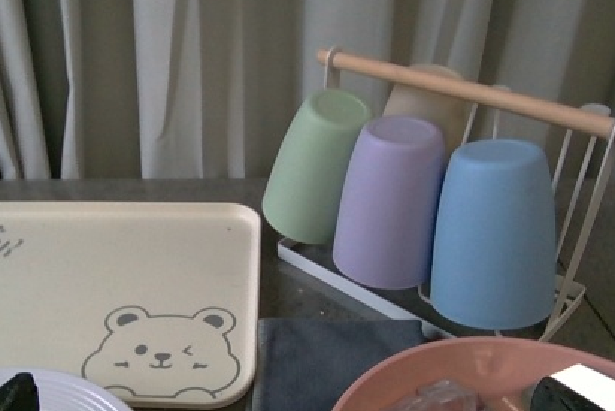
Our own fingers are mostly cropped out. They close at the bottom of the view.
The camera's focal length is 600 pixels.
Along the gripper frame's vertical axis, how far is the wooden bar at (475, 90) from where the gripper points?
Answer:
3.4 cm down
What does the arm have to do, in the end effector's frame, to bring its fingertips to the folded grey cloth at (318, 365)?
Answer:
4.8 cm right, 20.0 cm down and 24.4 cm forward
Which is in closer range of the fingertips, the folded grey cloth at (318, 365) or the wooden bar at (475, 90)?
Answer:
the folded grey cloth
